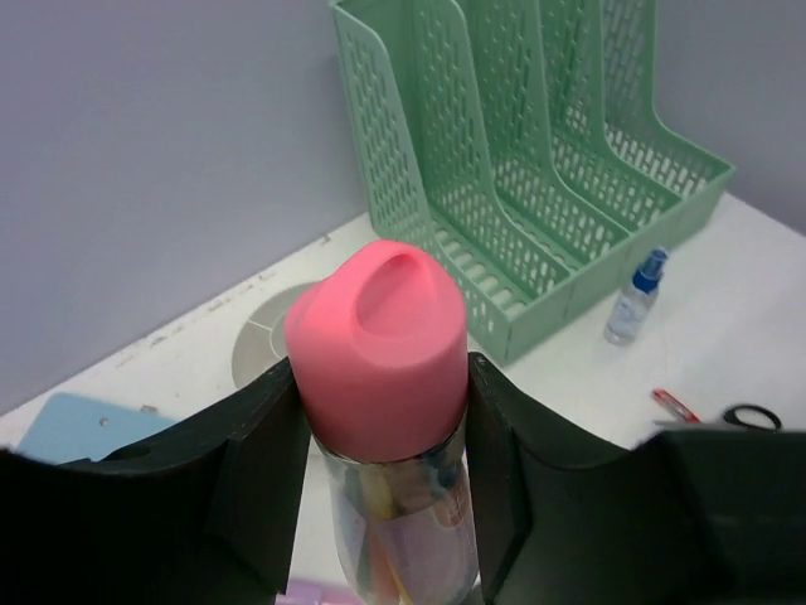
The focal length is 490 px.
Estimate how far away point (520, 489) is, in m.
0.07
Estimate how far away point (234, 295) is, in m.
0.59
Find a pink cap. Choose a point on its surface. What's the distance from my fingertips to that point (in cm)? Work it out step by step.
Where the fingertips would meet: at (387, 363), depth ≈ 14.9 cm
Pink cap: at (375, 337), depth ≈ 10.2 cm
Forward = object depth - fingertip depth = 10.2 - 14.9 = -4.7 cm
Right of the fingertips ≈ 0.0 cm
Down from the fingertips ≈ -1.1 cm
Straight-line distance = √(forward² + right² + down²) = √((-4.7)² + 0.0² + (-1.1)²) = 4.8 cm
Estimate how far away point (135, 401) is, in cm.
52.0
